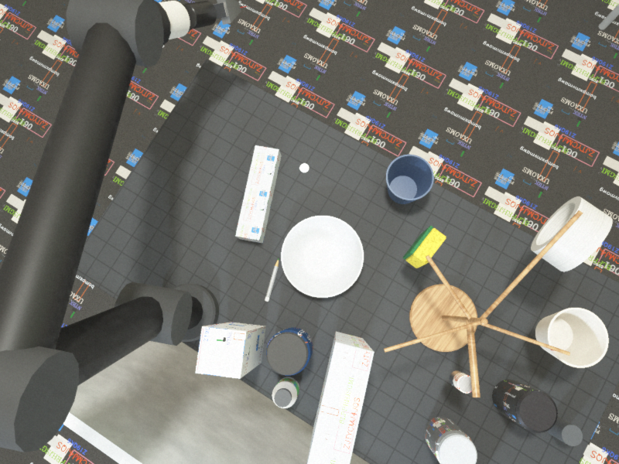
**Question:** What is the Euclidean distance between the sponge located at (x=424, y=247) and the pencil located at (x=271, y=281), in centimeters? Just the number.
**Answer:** 32.4

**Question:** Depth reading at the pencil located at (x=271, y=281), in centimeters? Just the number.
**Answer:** 90.5

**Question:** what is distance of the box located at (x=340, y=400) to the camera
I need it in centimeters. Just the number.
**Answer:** 60.5

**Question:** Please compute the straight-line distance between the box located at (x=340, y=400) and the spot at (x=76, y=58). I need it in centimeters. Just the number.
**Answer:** 189.5

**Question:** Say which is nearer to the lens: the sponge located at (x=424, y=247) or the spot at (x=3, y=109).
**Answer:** sponge located at (x=424, y=247)

